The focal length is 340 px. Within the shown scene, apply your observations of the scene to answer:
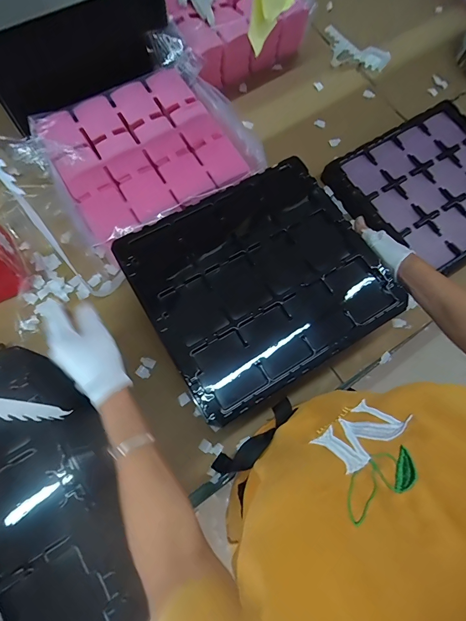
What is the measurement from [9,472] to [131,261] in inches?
12.15

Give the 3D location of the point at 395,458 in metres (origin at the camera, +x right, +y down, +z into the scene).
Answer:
(0.117, 0.106, 0.242)

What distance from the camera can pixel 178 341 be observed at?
19.76 inches

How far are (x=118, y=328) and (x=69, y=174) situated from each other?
0.282 metres

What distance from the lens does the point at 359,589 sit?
0.577 feet

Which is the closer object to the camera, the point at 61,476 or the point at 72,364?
the point at 61,476

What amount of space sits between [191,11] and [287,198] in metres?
0.429

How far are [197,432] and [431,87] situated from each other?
0.788 m

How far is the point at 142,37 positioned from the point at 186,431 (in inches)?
27.96

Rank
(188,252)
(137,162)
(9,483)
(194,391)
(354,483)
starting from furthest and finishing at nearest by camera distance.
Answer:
(137,162)
(188,252)
(194,391)
(9,483)
(354,483)

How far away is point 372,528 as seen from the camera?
0.662 feet

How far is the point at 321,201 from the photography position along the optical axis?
0.560 metres

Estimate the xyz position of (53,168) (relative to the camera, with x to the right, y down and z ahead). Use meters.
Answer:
(-0.310, -0.245, 0.580)

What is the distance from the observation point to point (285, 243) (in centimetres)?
55.0

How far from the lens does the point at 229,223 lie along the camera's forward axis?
1.851 ft

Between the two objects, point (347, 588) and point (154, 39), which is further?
point (154, 39)

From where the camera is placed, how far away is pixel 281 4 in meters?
0.370

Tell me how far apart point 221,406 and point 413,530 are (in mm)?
308

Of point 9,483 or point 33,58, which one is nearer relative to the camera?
point 9,483

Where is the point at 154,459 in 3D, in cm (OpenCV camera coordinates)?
(-8.9, 16.8, 38.0)

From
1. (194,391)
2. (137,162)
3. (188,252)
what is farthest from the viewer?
(137,162)

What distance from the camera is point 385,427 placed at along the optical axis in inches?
10.75

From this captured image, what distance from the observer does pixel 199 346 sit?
497 millimetres
